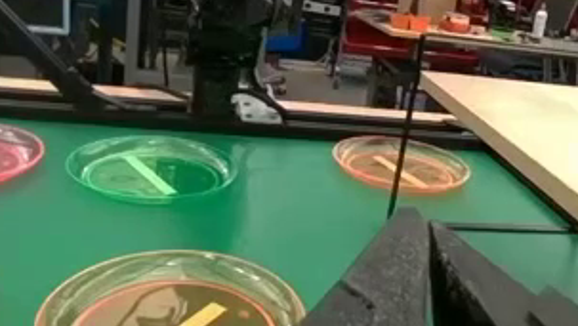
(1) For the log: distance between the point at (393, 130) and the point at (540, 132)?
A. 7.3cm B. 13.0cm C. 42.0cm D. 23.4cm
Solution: C
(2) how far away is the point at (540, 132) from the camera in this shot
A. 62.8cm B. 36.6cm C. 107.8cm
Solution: B
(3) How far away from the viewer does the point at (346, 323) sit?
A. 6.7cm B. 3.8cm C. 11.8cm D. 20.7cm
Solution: A
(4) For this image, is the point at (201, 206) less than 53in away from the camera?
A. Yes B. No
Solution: A
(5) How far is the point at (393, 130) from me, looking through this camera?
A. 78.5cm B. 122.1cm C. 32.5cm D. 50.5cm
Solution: A
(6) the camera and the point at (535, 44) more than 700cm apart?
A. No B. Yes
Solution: A
